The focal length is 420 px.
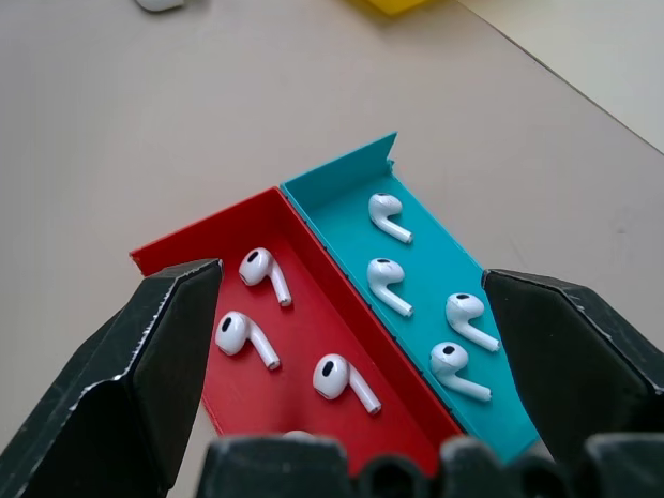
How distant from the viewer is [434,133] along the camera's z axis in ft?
0.883

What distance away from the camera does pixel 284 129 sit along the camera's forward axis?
262mm

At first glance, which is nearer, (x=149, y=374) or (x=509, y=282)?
(x=149, y=374)

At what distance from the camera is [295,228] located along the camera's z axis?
7.92 inches

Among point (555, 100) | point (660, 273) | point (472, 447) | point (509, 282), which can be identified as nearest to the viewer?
point (472, 447)

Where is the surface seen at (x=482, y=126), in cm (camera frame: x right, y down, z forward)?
(9.8, -8.0, 27.6)

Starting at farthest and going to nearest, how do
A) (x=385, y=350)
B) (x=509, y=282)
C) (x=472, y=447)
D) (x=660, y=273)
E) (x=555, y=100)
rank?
(x=555, y=100)
(x=660, y=273)
(x=385, y=350)
(x=509, y=282)
(x=472, y=447)

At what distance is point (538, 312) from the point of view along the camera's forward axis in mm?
82

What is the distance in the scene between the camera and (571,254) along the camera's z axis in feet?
0.741

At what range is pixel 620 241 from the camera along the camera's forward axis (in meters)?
0.233

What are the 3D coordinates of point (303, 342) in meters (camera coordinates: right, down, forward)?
(-0.013, 0.042, 0.190)

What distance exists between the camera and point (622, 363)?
0.206ft

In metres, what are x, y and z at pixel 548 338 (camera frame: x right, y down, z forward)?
(0.040, 0.017, 0.079)

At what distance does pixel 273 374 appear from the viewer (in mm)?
182

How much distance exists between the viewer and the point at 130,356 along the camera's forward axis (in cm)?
6.0

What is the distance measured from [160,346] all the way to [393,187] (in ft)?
0.639

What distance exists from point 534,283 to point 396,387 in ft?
0.353

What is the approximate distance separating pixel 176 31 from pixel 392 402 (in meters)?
0.296

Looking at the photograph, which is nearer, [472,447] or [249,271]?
[472,447]

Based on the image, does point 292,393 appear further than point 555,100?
No

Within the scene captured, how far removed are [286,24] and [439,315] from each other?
253 millimetres

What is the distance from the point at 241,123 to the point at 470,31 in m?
0.204
